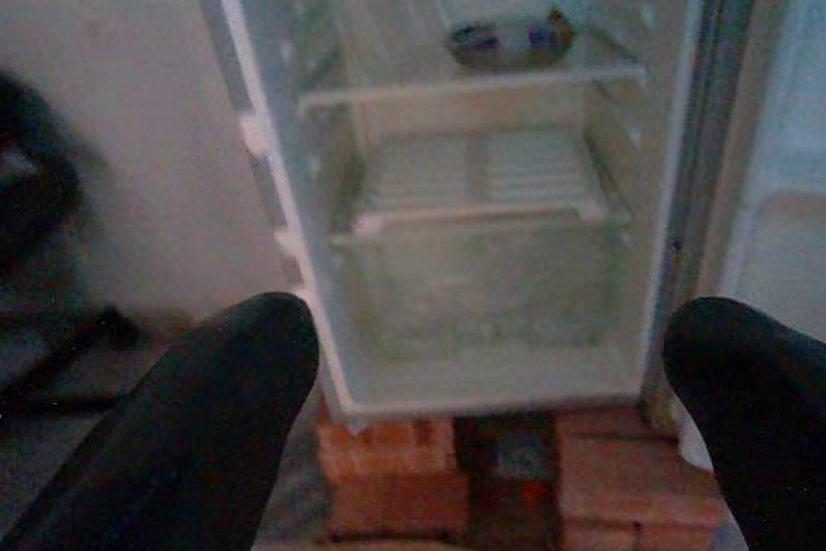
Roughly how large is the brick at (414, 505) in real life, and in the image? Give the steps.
Real size: about 20.1 cm
Edges: (333, 505), (467, 505)
Size in the image = 467 - 333 = 134 px
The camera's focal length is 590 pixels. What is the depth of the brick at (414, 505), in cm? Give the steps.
Distance = focal length * real size / size in the image = 590 * 20.1 / 134 = 88.5 cm
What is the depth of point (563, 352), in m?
0.841
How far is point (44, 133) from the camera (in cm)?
103.2
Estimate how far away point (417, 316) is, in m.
0.838
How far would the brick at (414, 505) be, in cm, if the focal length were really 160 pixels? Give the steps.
Distance = focal length * real size / size in the image = 160 * 20.1 / 134 = 24.0 cm
